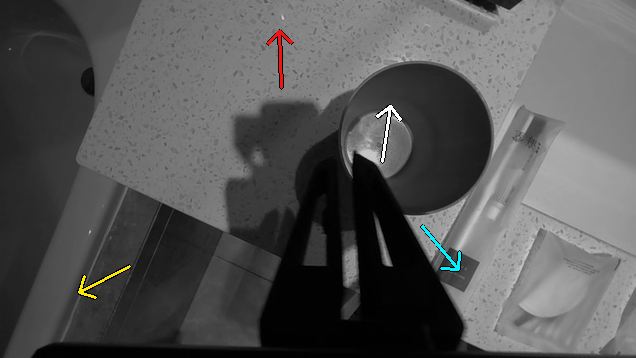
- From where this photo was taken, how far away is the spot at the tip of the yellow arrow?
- Somewhere near 55 centimetres.
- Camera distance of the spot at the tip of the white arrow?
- Around 24 centimetres.
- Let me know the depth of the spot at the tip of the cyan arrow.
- It's roughly 27 centimetres from the lens.
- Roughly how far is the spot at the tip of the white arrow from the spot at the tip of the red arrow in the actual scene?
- approx 11 centimetres
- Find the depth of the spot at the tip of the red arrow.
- Roughly 26 centimetres.
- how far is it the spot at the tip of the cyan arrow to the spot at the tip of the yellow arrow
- My estimate is 60 centimetres.
